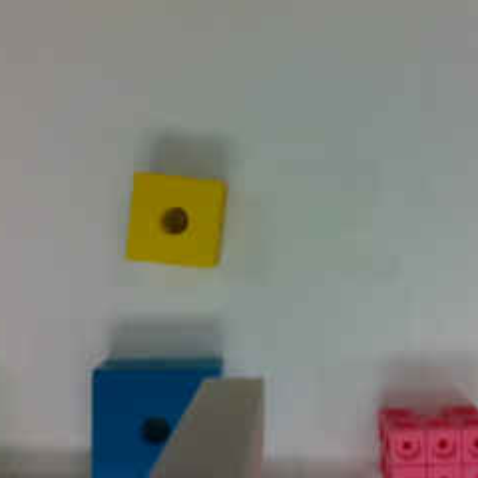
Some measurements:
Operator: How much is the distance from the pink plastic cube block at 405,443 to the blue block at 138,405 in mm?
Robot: The distance from the pink plastic cube block at 405,443 to the blue block at 138,405 is 149 millimeters.
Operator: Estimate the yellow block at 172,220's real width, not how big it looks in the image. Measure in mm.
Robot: The breadth of the yellow block at 172,220 is about 52 millimeters.
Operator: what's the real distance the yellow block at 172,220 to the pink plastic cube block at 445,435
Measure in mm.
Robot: Straight-line distance, the yellow block at 172,220 to the pink plastic cube block at 445,435: 195 millimeters.
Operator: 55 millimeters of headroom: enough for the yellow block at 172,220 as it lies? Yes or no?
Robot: yes
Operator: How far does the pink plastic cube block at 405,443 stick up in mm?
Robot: In this pose, the height of the pink plastic cube block at 405,443 is 38 millimeters.
